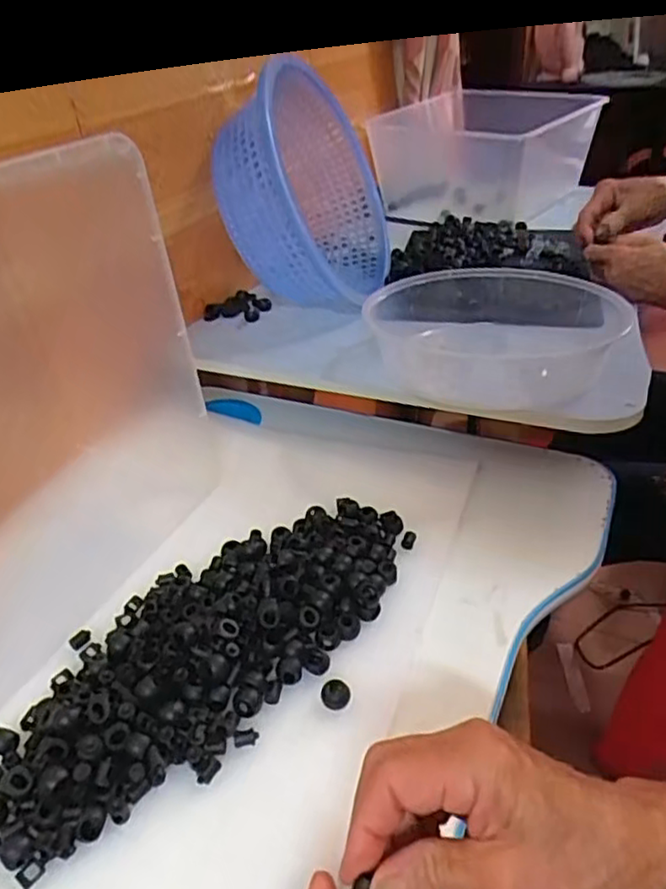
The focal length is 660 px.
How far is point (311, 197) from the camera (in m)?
0.74
